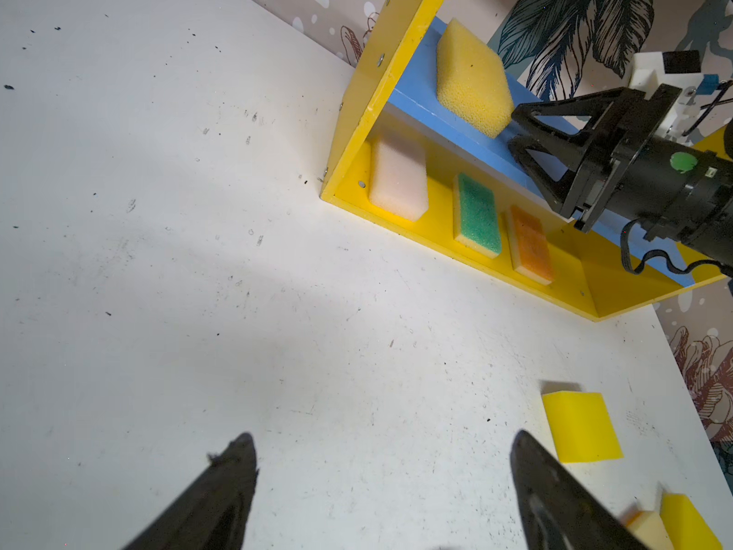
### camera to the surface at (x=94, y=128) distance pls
About 27.0cm.

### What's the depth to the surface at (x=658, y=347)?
About 59.4cm.

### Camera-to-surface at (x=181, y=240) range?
About 26.4cm.

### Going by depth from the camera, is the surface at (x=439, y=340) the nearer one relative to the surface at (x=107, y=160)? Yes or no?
No.

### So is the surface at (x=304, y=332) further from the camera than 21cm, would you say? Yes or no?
Yes.

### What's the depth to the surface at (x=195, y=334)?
About 24.0cm.

